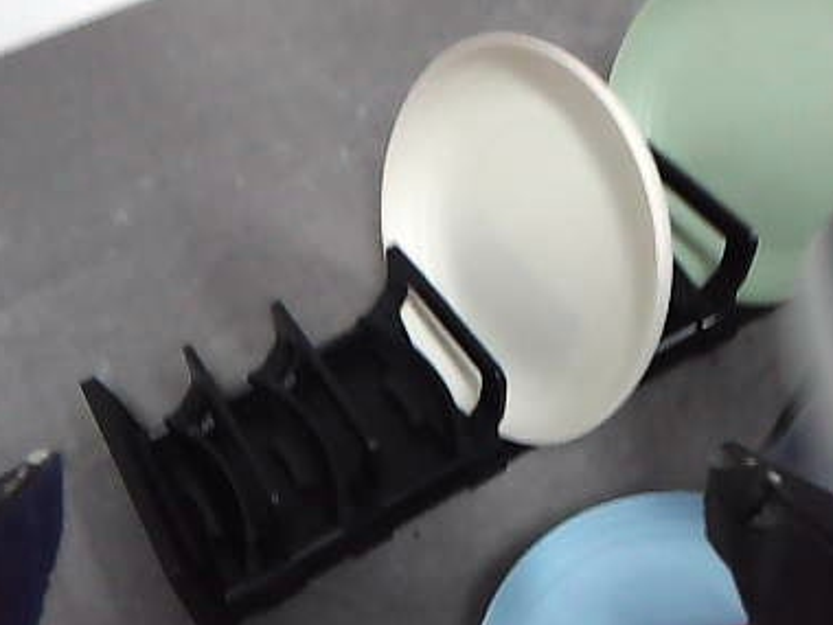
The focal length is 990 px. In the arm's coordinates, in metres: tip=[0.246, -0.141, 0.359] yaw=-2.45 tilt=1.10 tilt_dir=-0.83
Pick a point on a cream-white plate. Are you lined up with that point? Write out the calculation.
Cream-white plate: at (527, 237)
Spot straight below the gripper: below the picture
Gap right in the picture ≈ 0.047 m
Gap up in the picture ≈ 0.284 m
Picture right, in the arm's axes = (cos(yaw), sin(yaw)) = (cos(-2.45), sin(-2.45)) = (-0.770, -0.638)
Picture up, in the arm's axes = (-sin(yaw), cos(yaw)) = (0.638, -0.770)
Move = gap right × picture right + gap up × picture up = 0.047 × (-0.770, -0.638) + 0.284 × (0.638, -0.770) = (0.145, -0.249) m
Goal = tip + move = (0.246, -0.141) + (0.145, -0.249) = (0.391, -0.390) m
Distance to move = √(0.145² + (-0.249)²) = 0.288 m
Lined up (within 0.02 m)? 0.288 ≥ 0.02, so no
